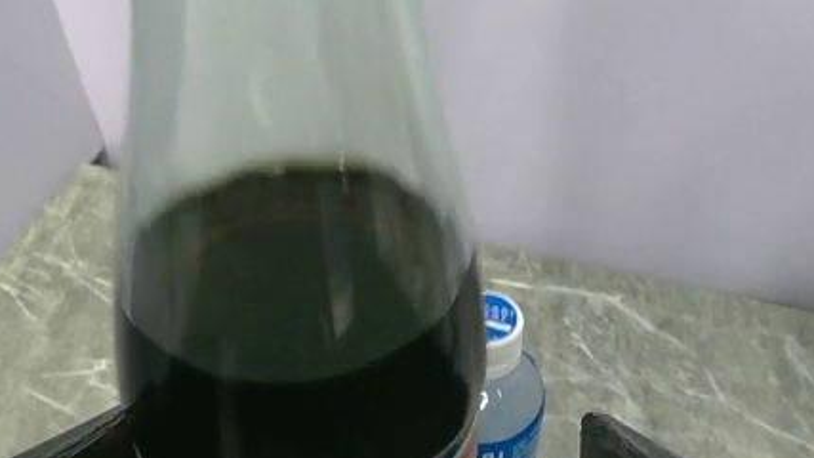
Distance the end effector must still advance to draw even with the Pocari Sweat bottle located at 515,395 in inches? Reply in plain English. About 3.8 inches, forward only.
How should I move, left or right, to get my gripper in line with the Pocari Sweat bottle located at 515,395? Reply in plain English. Right, no doubt.
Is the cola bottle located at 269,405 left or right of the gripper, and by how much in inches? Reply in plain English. Close to 0.4 inches left.
